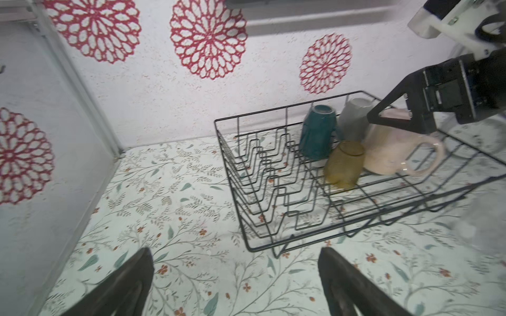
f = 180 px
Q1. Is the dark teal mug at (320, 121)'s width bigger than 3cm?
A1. Yes.

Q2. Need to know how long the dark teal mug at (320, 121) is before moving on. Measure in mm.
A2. My estimate is 127mm.

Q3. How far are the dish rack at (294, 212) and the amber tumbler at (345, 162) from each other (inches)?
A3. Roughly 6in in a straight line.

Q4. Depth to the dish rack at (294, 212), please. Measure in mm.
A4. The dish rack at (294, 212) sits about 372mm away.

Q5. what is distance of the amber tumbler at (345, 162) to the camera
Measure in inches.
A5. It's 14in away.

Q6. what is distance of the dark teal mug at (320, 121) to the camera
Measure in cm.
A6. 40cm from the camera.

